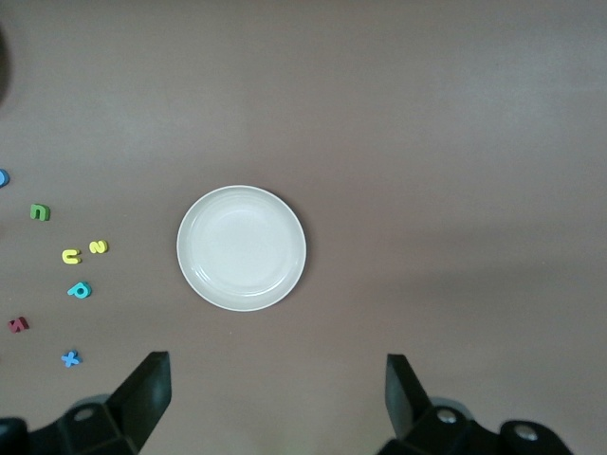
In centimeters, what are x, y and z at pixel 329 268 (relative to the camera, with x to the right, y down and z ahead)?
(3.8, 6.4, 59.2)

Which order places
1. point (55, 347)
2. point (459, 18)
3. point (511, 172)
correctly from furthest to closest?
point (55, 347) → point (511, 172) → point (459, 18)

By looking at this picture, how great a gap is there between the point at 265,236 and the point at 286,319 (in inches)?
5.78

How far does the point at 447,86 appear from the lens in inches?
21.23

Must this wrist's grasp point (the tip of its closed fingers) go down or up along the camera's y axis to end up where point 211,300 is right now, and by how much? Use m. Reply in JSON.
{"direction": "down", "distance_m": 0.054}

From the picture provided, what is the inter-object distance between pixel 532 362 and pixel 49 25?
0.927 m

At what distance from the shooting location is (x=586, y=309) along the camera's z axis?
60.0cm

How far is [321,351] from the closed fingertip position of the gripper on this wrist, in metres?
0.481

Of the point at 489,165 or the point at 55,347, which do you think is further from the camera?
the point at 55,347

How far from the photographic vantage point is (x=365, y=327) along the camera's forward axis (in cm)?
61.1

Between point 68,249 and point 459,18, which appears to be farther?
point 68,249

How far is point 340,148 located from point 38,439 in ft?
1.661

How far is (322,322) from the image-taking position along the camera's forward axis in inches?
24.02

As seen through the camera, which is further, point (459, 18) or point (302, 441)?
point (302, 441)

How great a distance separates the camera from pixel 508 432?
96mm

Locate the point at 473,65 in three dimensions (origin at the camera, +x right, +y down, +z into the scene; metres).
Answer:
(0.246, -0.239, 0.534)

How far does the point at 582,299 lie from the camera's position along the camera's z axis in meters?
0.597

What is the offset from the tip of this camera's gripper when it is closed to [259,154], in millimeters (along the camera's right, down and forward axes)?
(-60, -174, 396)

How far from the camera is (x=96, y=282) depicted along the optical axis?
0.602 meters

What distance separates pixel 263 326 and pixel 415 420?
522mm

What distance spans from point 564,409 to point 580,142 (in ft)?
1.489

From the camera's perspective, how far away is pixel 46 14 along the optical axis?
528mm

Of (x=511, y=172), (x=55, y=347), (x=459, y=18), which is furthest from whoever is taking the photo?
(x=55, y=347)

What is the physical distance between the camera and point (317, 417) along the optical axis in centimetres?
64.4

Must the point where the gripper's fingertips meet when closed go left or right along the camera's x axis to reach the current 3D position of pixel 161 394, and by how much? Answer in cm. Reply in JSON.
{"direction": "left", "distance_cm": 4.5}

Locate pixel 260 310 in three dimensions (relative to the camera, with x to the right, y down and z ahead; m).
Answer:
(-0.075, 0.135, 0.608)

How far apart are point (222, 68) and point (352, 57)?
19.1 centimetres
